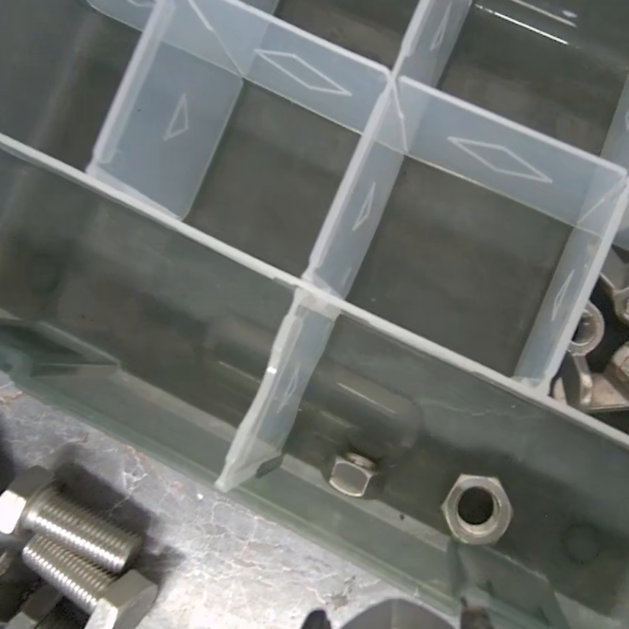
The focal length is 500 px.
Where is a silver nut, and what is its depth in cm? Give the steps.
Position in the image: (478, 511)
Edges: (442, 506), (512, 513)
Size in the image = √((512 - 442)² + (513 - 506)²) = 70 px
Real size ≈ 2.5 cm
Distance = focal length × real size / size in the image = 500 × 2.5 / 70 = 17.9 cm
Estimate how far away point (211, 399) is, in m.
0.201
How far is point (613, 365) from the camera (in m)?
0.176
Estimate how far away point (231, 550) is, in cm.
20.0
